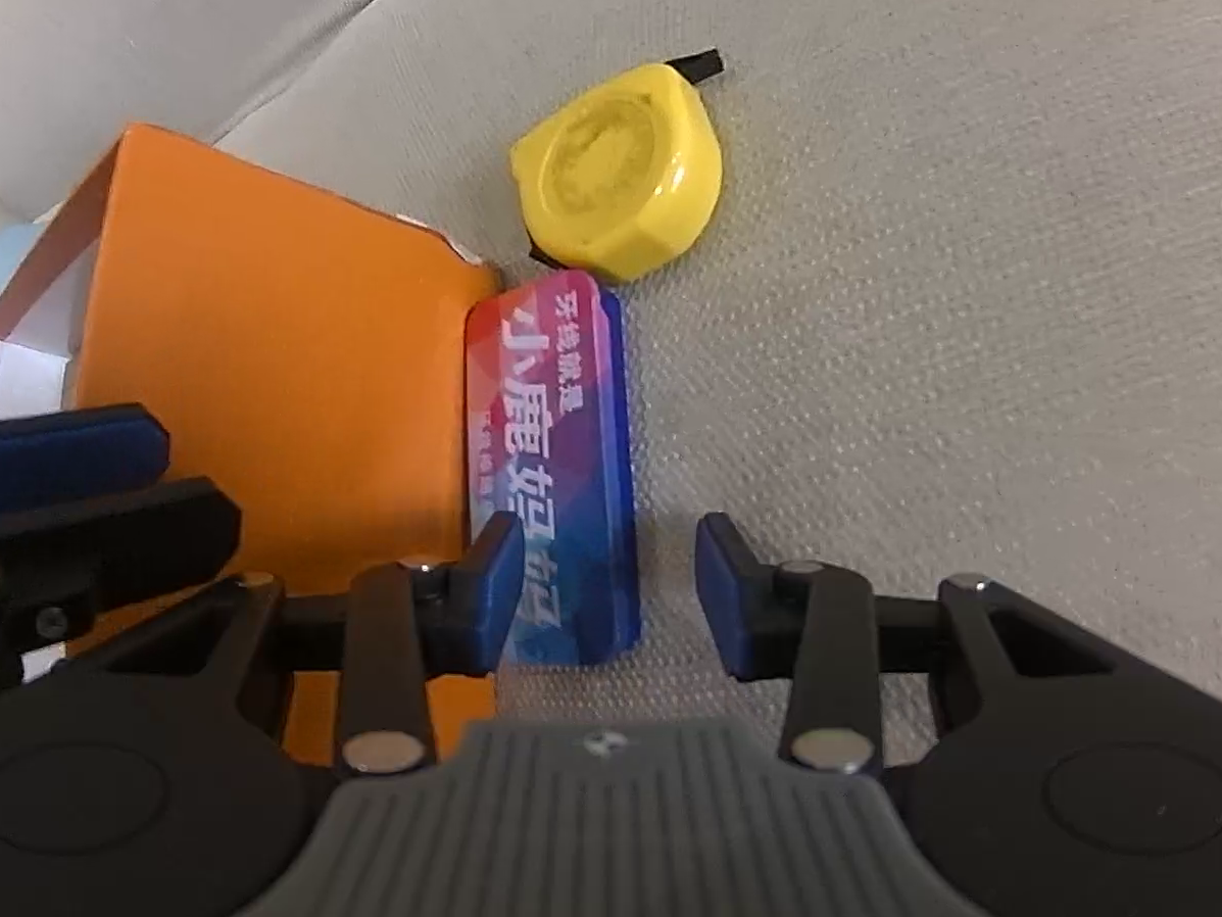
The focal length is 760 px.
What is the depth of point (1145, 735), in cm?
5.1
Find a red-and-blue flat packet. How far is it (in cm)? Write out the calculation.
Position in the image: (556, 459)
Edge pixels: (537, 279), (561, 666)
Apparent size = sqrt((561 - 537)^2 + (666 - 279)^2) = 388 px
True size ≈ 9.0 cm
Distance from the camera = focal length * true size / apparent size = 760 * 9.0 / 388 = 17.6 cm
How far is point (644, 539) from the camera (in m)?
0.165
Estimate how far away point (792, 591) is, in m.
0.096
